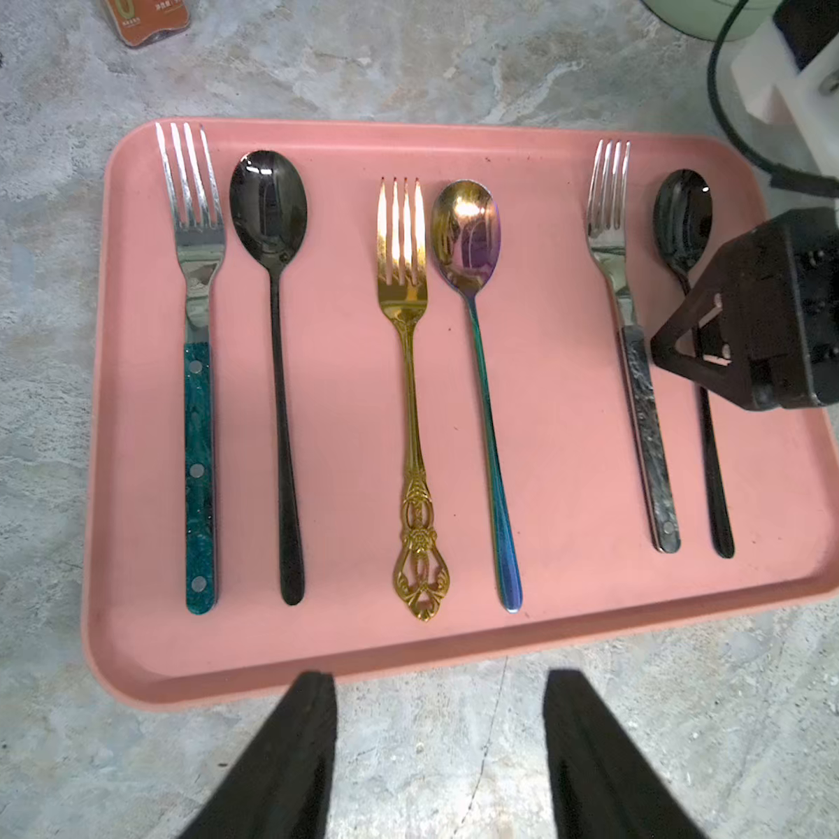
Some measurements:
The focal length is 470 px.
Q1. What's the distance from my viewpoint to the gold fork at [410, 406]?
A: 24 centimetres
B: 39 centimetres
C: 62 centimetres
A1. A

Q2. How far ahead along the tool axis is the teal-handled fork at [198, 435] from the TCP?
A: 25 centimetres
B: 13 centimetres
A2. B

Q3. Which way is the teal-handled fork at [198, 435] from the gripper, left or right?
A: right
B: left
A3. B

Q4. After a 20 centimetres push forward along its pointing axis, is the end effector still shy of the iridescent spoon at [485, 406]?
A: Yes
B: No
A4. B

Q5. What's the sideways correction so the jaws line up with the iridescent spoon at [485, 406]?
A: left: 2 centimetres
B: right: 2 centimetres
A5. B

